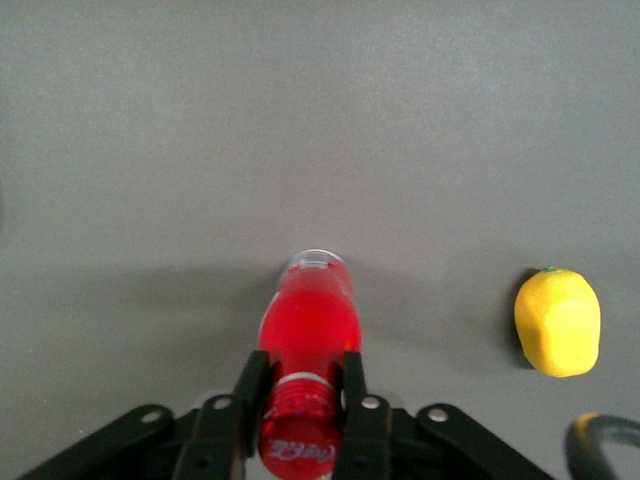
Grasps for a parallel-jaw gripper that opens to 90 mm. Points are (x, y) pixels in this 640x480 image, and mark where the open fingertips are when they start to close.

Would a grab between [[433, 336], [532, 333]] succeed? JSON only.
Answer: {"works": false, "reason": "finger_hits_object"}

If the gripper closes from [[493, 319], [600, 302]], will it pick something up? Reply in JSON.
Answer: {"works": true}

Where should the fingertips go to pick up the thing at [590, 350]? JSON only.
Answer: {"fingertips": [[490, 311], [602, 318]]}

